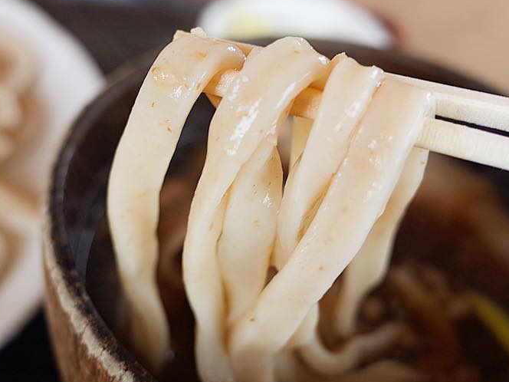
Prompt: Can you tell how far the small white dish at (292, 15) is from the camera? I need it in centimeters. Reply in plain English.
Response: 50.4 centimeters, roughly.

